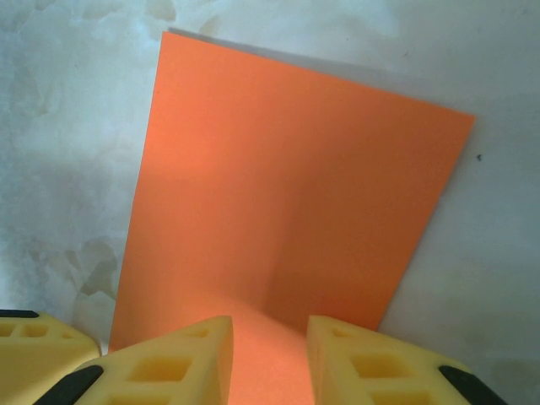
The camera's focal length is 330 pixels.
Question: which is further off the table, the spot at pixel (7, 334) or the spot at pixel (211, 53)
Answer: The spot at pixel (7, 334).

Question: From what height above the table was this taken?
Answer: 84 mm.

